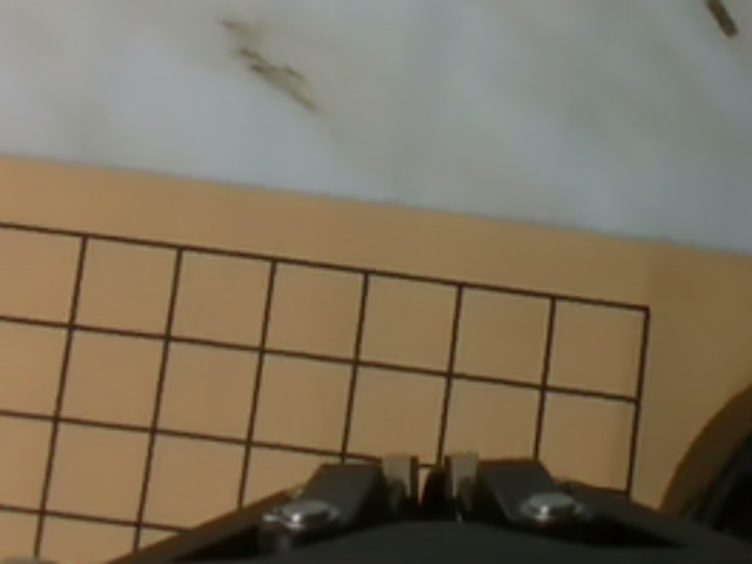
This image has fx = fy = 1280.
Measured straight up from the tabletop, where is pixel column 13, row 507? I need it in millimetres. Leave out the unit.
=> 0
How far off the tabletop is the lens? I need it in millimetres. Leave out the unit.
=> 324
